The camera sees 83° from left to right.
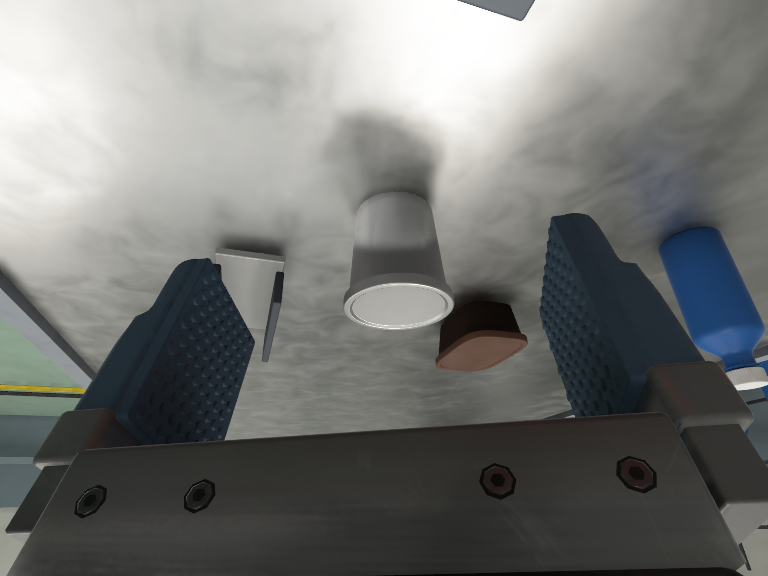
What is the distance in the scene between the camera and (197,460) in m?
0.068

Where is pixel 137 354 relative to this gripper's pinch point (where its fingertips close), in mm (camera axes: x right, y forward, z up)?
(-55, -34, -15)

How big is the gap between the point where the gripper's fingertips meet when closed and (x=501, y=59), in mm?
198

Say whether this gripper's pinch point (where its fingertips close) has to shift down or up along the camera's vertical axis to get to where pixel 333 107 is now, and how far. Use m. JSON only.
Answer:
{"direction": "up", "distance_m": 0.119}

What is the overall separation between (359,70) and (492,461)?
256mm

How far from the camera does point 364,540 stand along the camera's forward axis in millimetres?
56

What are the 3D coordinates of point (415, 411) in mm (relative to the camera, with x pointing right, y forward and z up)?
(83, 1129, -324)

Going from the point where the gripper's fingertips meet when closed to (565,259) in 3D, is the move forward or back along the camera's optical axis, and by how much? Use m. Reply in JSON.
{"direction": "back", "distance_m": 0.027}

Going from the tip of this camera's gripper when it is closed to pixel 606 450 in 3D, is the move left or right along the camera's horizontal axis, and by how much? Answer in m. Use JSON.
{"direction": "right", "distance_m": 0.031}

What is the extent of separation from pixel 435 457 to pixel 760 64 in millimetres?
343

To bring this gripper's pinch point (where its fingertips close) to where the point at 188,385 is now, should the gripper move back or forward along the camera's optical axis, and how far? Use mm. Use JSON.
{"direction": "back", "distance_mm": 25}

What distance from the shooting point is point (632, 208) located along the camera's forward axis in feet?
1.275

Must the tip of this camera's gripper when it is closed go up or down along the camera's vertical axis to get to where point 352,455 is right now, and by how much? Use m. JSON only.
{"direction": "down", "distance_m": 0.025}

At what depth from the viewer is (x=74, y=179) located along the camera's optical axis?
0.337 m

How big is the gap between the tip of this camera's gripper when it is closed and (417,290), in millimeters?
190

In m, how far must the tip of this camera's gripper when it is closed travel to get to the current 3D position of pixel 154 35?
0.217

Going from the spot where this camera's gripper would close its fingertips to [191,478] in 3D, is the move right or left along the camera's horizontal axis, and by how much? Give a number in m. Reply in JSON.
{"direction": "left", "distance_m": 0.029}

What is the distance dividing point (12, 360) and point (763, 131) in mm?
4413

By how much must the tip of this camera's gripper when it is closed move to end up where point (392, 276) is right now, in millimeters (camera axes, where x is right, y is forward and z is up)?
(6, 177, 8)

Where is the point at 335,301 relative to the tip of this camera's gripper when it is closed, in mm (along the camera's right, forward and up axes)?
(-60, 408, -17)
